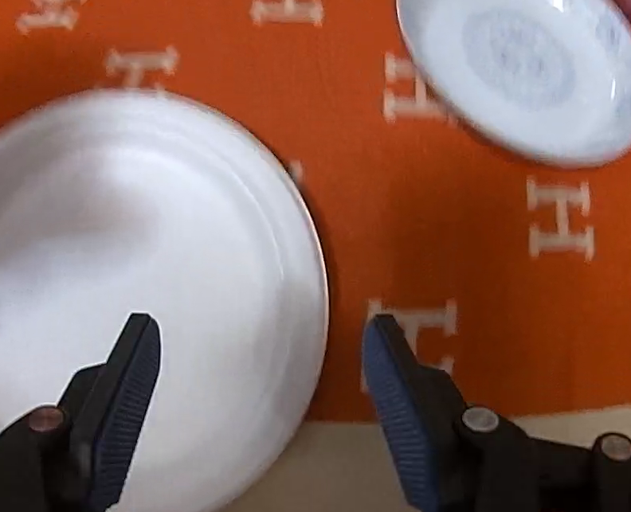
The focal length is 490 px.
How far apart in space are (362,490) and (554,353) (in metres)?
0.12

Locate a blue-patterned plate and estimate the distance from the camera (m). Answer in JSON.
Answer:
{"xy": [526, 47], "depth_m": 0.278}

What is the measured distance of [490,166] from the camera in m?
0.26

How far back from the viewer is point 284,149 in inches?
10.08

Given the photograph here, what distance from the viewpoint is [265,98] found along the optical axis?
0.868 feet

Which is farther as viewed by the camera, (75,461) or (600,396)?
(600,396)

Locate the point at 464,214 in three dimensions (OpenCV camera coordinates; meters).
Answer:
(0.080, -0.021, 0.251)

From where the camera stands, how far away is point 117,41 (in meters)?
0.27

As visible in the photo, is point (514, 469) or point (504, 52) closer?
point (514, 469)

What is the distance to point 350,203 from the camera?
0.25 metres

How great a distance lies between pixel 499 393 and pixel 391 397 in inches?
5.97

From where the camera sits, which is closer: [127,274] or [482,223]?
[127,274]

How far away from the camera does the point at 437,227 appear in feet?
0.81

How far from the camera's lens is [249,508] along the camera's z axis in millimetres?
204

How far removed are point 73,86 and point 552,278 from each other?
304 millimetres

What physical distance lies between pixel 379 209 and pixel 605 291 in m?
0.14

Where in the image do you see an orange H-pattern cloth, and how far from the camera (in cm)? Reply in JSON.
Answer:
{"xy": [617, 254], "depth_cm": 24.8}

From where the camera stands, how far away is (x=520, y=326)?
23.5 cm

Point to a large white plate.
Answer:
(116, 310)

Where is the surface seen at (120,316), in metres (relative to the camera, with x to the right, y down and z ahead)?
(-0.093, 0.031, 0.222)
